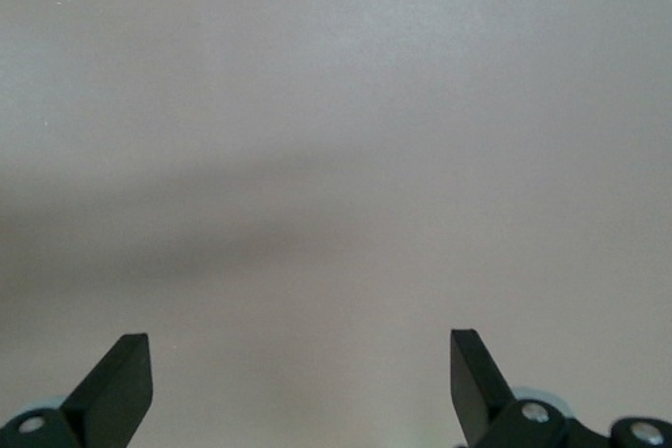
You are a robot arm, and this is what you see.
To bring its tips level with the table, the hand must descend 46 centimeters.
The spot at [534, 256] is 0 centimeters above the table.
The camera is 61 centimeters above the table.
